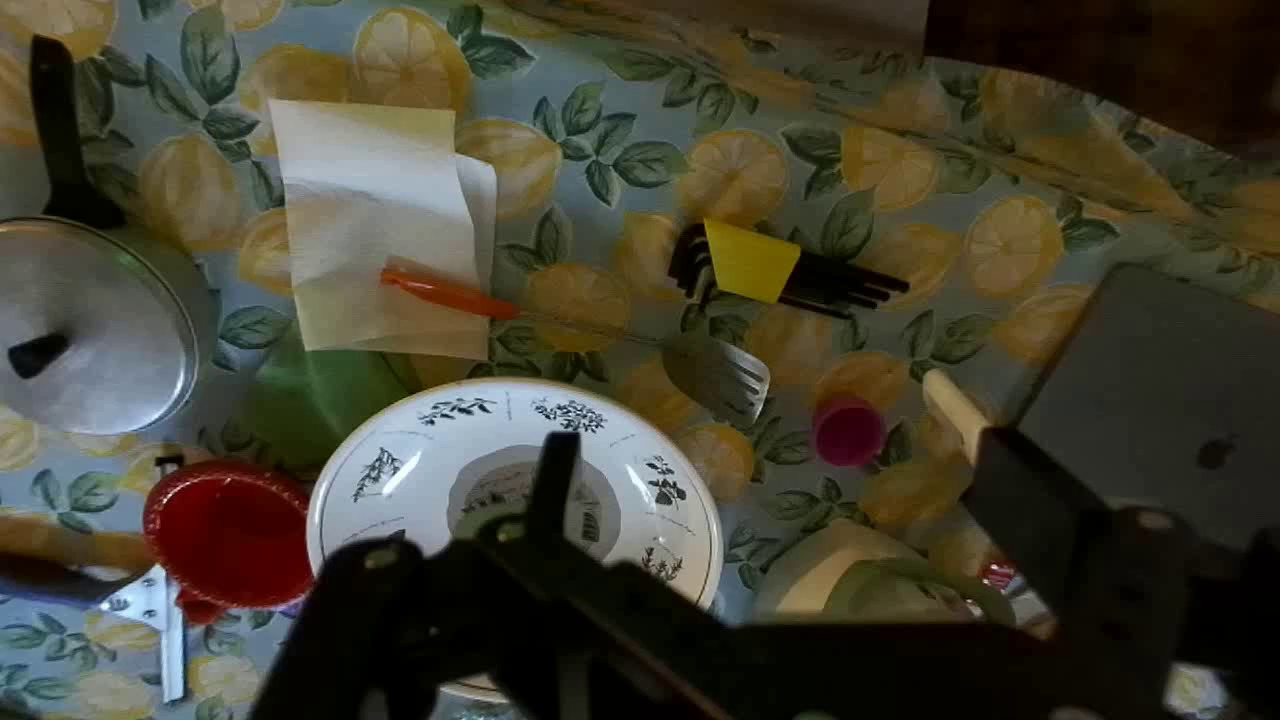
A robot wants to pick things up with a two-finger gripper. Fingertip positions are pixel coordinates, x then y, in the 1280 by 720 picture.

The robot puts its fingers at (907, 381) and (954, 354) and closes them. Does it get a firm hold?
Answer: No

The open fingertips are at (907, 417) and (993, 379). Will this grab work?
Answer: Yes

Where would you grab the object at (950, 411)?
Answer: [[922, 414], [971, 380]]

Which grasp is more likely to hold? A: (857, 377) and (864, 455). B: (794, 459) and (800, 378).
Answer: A

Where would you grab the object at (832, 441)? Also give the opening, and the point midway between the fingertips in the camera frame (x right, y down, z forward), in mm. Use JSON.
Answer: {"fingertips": [[799, 441], [884, 400]], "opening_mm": 77, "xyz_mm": [166, 47, 615]}

